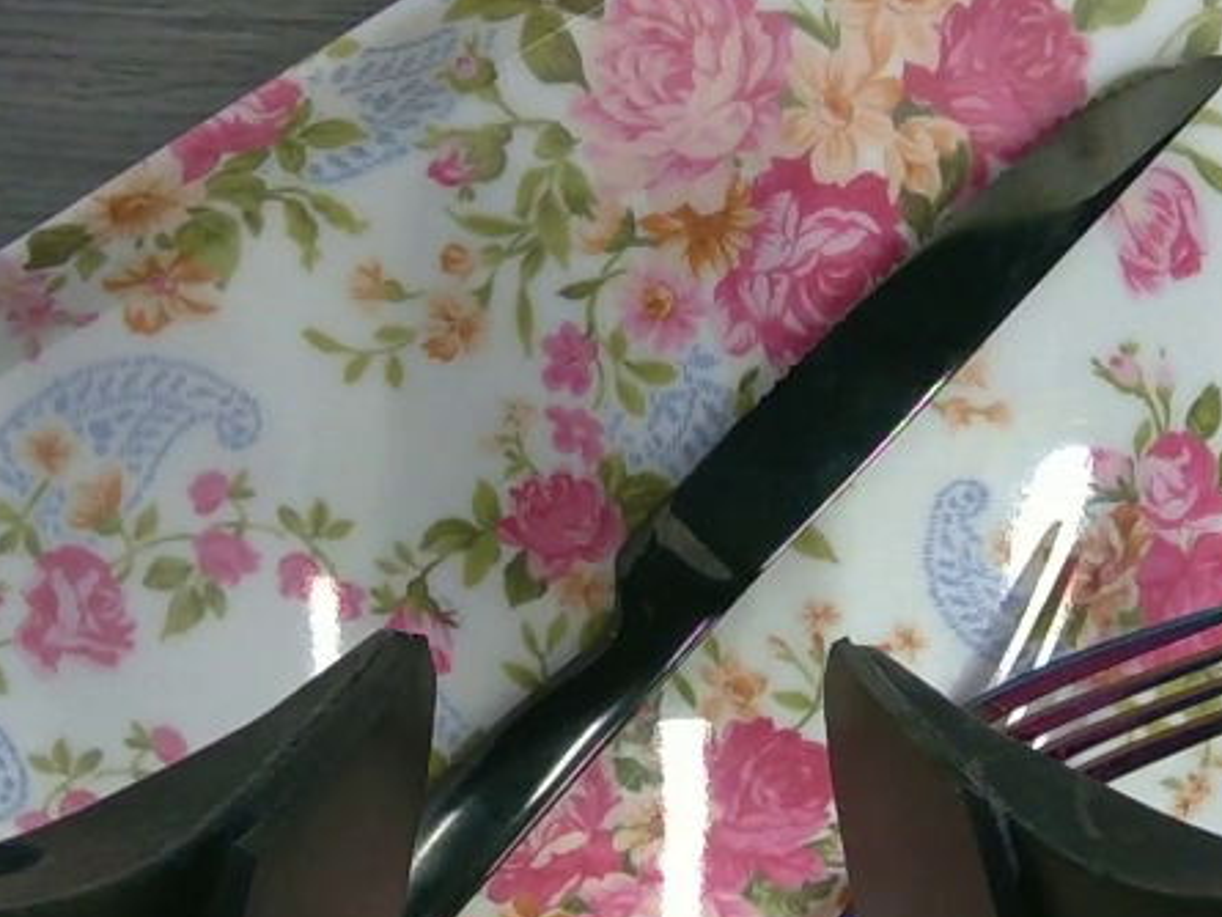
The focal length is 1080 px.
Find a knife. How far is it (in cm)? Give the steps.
Location: (913, 333)
Edges: (729, 436), (814, 515)
Apparent size = sqrt((814 - 729)^2 + (515 - 436)^2) = 116 px
Actual size ≈ 1.8 cm
Distance from the camera = focal length * actual size / apparent size = 1080 * 1.8 / 116 = 16.8 cm
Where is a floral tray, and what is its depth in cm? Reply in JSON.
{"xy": [369, 361], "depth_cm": 16.1}
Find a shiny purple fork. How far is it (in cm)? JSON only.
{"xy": [1066, 731], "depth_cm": 18.3}
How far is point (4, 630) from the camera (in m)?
0.165
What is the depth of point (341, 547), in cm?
16.7
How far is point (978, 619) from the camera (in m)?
0.178
